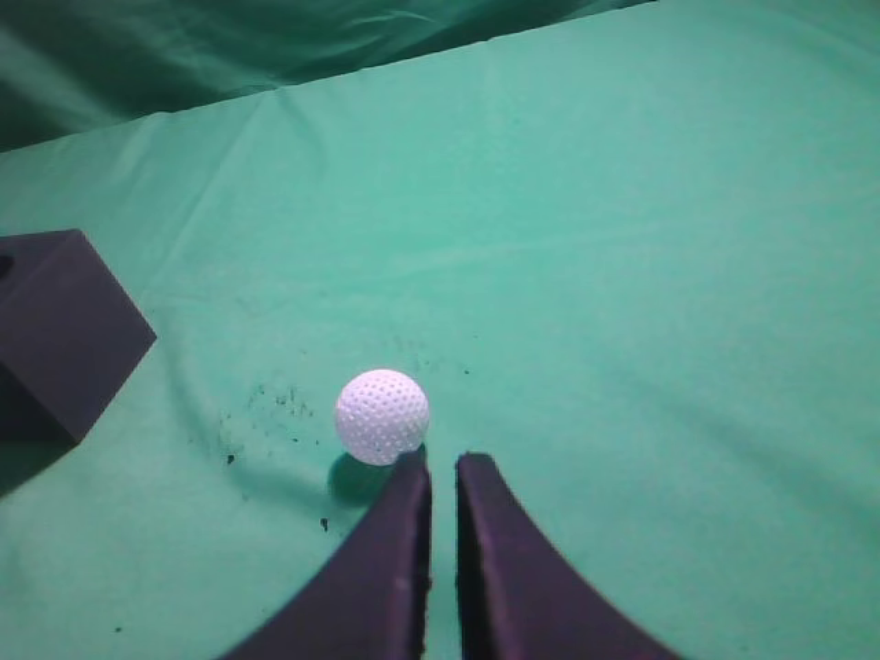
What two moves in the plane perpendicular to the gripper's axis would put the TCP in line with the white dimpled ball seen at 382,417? Move the gripper 2 cm left and 8 cm down.
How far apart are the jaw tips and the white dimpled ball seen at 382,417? 15 cm in a straight line.
